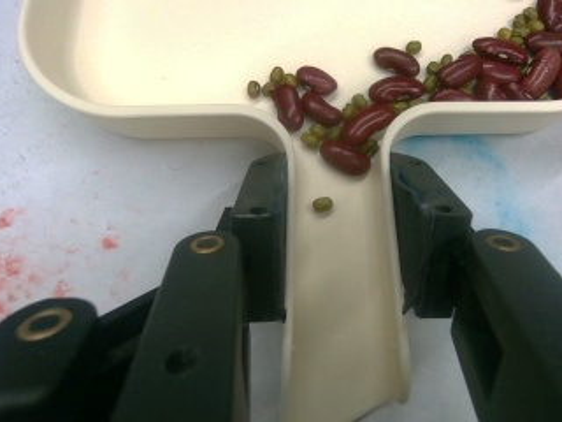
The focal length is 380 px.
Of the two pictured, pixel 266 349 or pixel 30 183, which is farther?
pixel 30 183

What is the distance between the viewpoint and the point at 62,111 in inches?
5.07

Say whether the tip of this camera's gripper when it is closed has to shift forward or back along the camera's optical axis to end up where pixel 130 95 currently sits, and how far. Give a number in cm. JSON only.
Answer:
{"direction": "forward", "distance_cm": 2.0}

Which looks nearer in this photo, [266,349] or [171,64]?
[266,349]

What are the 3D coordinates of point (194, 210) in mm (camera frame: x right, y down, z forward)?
(-25, 0, 115)

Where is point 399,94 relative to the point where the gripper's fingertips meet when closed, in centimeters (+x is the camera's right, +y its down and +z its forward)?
(2.0, -3.0, 0.2)

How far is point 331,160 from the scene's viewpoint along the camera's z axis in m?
0.109

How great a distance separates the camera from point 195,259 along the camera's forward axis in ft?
0.227

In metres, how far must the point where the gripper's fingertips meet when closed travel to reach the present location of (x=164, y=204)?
0.050

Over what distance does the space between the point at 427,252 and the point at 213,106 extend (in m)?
0.063

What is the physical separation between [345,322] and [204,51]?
9.7 cm

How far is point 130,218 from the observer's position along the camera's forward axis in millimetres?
116

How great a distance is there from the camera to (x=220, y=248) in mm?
72

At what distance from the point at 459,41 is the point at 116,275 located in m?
0.129

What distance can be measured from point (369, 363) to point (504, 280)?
0.141 feet

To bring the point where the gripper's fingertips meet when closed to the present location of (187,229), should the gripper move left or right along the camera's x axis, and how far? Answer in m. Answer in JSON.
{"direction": "left", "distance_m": 0.042}

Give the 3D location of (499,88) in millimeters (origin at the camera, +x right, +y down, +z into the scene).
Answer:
(64, -36, 106)

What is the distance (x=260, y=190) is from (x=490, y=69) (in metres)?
0.079

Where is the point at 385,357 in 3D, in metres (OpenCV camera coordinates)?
(0.025, 0.036, 0.090)

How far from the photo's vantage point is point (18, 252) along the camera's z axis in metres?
0.117

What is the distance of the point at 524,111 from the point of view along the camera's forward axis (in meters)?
0.089

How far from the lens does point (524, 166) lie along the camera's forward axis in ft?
0.355

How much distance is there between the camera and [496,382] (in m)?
0.058

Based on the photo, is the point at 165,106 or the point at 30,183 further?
the point at 30,183

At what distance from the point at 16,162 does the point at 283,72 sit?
8.7 cm
